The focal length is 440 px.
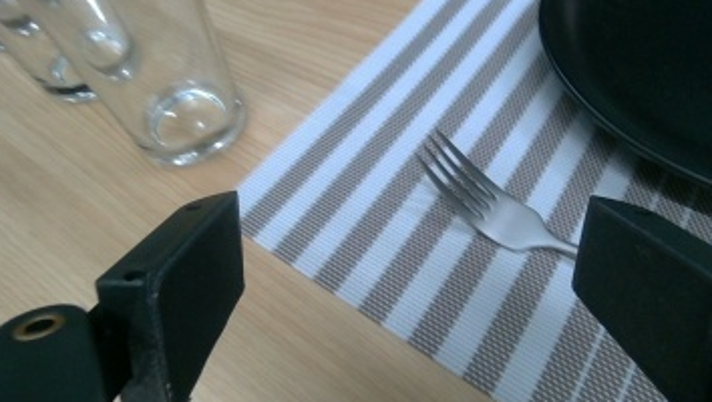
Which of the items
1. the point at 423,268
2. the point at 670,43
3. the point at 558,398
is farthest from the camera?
the point at 670,43

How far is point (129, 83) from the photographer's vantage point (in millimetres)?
174

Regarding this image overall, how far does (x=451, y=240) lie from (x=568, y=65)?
0.107 meters

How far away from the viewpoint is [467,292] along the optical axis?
0.561 ft

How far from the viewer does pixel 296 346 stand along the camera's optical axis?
0.544 feet

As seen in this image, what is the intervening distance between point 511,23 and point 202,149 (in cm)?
19.3

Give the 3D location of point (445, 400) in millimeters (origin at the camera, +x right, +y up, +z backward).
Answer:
(31, -69, -151)

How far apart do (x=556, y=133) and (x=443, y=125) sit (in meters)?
0.054

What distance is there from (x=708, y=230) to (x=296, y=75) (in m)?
0.212

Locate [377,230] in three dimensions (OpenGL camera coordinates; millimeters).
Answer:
(9, -13, -190)

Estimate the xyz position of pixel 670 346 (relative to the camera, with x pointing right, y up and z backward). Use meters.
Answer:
(0.052, -0.024, -0.071)

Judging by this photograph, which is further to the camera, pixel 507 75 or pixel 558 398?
pixel 507 75

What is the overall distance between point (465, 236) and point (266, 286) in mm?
86

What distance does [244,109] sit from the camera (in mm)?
231

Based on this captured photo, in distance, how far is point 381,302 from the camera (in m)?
0.172

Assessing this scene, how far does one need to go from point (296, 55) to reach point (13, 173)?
0.163 metres

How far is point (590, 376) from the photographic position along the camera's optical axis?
0.150 m

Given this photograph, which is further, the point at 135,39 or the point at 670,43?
the point at 670,43

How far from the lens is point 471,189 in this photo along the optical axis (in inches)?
7.58

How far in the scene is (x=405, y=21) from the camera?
0.885ft

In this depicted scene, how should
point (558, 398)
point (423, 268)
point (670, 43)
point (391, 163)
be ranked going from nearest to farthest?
point (558, 398), point (423, 268), point (391, 163), point (670, 43)

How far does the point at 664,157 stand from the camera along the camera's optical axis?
167 millimetres
